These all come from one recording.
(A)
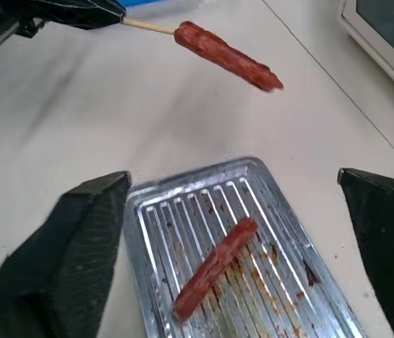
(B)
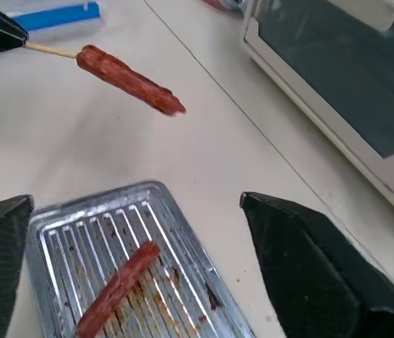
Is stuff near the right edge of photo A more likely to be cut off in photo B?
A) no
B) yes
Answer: A
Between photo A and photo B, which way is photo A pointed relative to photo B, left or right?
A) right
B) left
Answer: B
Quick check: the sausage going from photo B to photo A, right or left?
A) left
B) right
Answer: B
